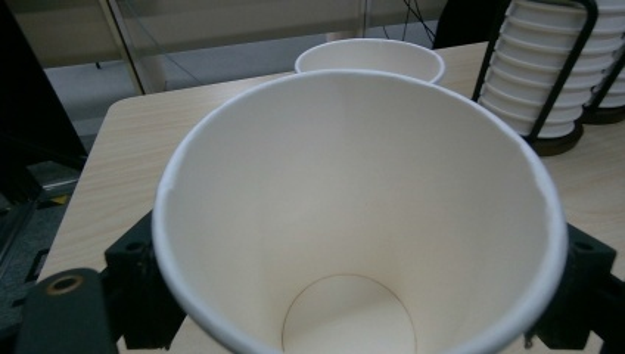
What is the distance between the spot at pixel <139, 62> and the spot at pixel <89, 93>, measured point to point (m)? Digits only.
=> 0.76
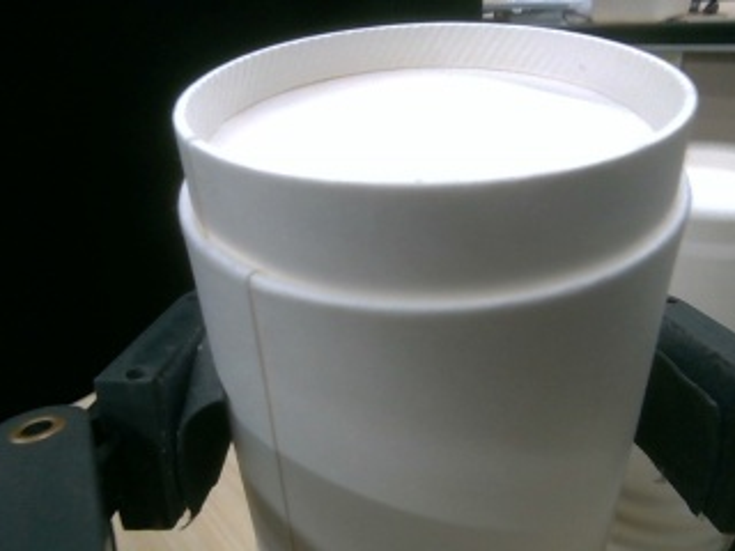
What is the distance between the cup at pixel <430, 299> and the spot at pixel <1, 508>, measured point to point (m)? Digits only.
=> 0.05
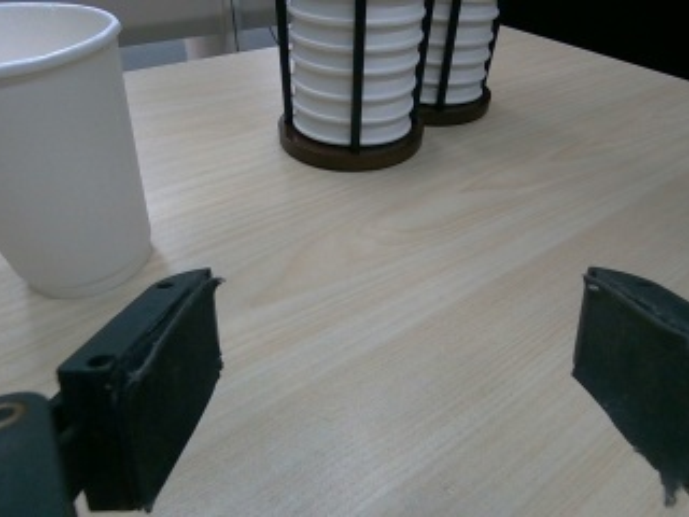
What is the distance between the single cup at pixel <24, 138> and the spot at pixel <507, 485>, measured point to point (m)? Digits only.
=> 0.20
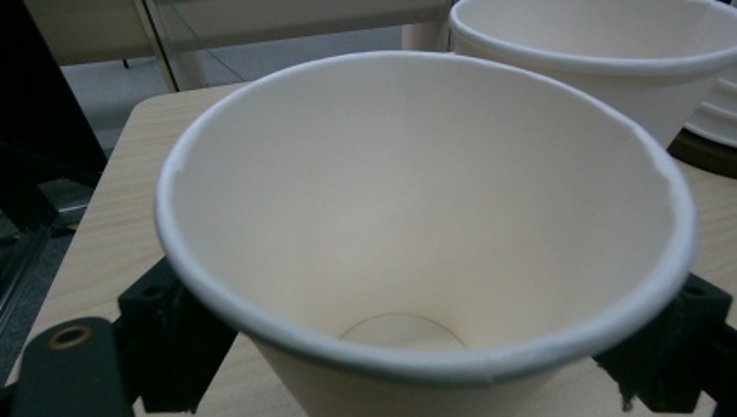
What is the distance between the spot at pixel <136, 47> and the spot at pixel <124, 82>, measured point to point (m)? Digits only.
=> 0.86
